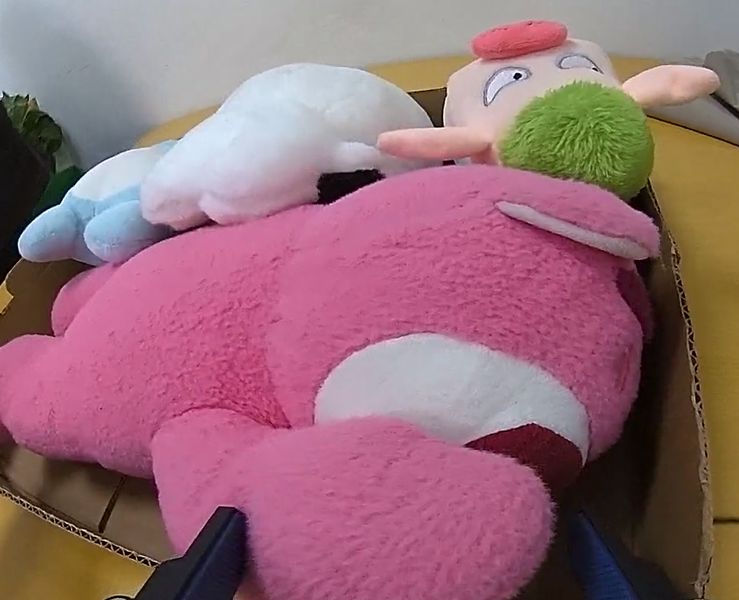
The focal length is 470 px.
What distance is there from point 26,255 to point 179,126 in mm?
742

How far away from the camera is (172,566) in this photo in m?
0.08

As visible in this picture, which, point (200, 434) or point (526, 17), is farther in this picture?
point (526, 17)

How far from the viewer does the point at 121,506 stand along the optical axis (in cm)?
21.6

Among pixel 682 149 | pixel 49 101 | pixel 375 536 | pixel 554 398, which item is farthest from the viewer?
pixel 49 101

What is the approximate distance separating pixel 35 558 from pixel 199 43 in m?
0.97

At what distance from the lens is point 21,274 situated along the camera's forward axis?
0.28 metres

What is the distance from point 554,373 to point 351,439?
56 mm

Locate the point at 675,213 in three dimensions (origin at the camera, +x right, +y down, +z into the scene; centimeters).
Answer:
(22.8, -7.6, 30.1)

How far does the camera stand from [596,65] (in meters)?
0.18

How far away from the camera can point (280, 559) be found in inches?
3.53

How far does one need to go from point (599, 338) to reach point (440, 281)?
0.154ft

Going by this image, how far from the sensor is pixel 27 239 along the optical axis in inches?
10.35

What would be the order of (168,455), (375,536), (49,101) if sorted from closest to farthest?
(375,536), (168,455), (49,101)

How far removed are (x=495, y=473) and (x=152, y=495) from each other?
20.2 cm

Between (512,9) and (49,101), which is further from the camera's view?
(49,101)

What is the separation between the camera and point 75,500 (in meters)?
0.23

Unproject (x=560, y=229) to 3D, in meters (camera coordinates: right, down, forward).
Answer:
(0.051, -0.021, 0.120)

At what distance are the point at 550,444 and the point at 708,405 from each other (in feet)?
0.47

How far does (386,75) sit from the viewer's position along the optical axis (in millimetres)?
744

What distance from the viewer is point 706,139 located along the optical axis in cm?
39.0

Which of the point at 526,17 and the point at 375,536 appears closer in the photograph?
the point at 375,536

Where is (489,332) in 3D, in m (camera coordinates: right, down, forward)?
(0.031, 0.008, 0.120)
